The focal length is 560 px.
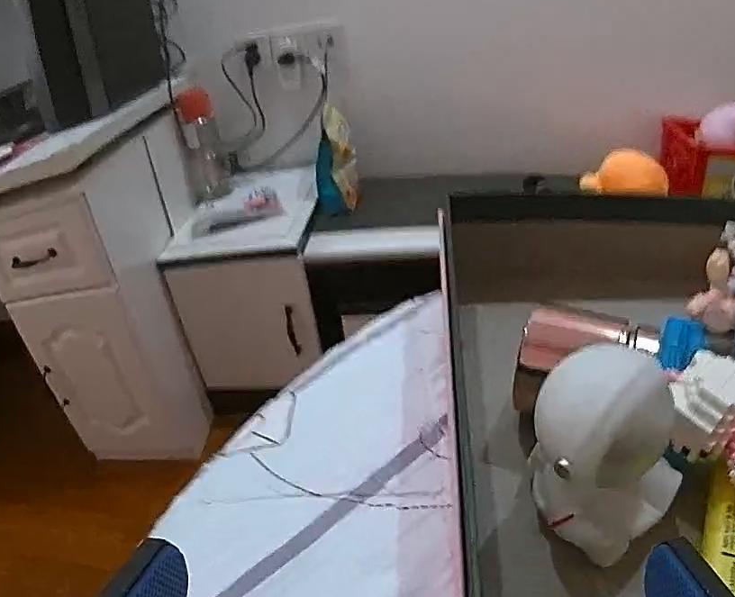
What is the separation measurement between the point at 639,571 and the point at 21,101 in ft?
4.93

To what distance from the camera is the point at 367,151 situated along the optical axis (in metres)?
1.29

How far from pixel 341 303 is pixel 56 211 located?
57.0 cm

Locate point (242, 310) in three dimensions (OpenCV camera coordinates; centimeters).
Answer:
(-25.0, 2.0, 109.8)

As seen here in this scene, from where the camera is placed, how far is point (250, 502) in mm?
203

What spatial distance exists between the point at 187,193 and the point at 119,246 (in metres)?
0.30

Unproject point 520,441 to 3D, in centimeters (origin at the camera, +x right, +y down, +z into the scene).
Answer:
(6.1, 5.6, 21.0)

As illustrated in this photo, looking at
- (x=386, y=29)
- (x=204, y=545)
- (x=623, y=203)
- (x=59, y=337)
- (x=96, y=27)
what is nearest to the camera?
(x=204, y=545)

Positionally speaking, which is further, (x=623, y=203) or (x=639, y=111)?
(x=639, y=111)

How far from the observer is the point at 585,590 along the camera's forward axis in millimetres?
153

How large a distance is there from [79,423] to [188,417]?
0.871 ft

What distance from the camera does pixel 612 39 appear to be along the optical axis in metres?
1.07

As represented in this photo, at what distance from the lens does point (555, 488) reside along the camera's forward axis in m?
0.16

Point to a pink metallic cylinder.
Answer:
(573, 339)

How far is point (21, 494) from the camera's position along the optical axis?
3.699 feet

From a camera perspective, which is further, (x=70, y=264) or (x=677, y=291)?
(x=70, y=264)

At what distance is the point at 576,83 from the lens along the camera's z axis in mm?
1145

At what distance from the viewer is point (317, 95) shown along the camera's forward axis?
47.53 inches
